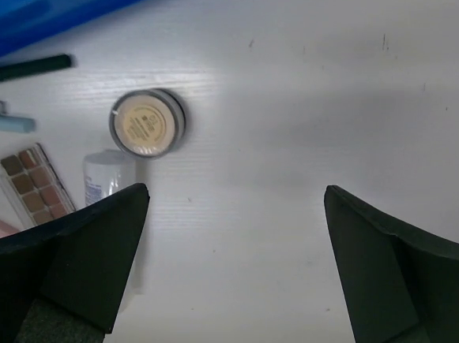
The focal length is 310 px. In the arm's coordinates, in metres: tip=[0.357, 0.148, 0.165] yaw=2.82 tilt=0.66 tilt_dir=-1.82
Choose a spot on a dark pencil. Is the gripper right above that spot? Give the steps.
Dark pencil: at (60, 62)
Spot straight below the gripper: (251, 139)
Offset right in the image ~ -0.170 m
Offset up in the image ~ 0.070 m
Image right, in the arm's axes = (cos(yaw), sin(yaw)) = (cos(2.82), sin(2.82)) = (-0.949, 0.316)
Image up, in the arm's axes = (-sin(yaw), cos(yaw)) = (-0.316, -0.949)
Move = offset right * image right + offset up * image up = -0.170 * (-0.949, 0.316) + 0.070 * (-0.316, -0.949) = (0.139, -0.120) m
Target = tip + move = (0.357, 0.148) + (0.139, -0.120) = (0.496, 0.028) m
Length of the move = sqrt(0.139**2 + (-0.120)**2) = 0.184 m
Lined up (within 0.02 m)? 0.184 >= 0.02, so no
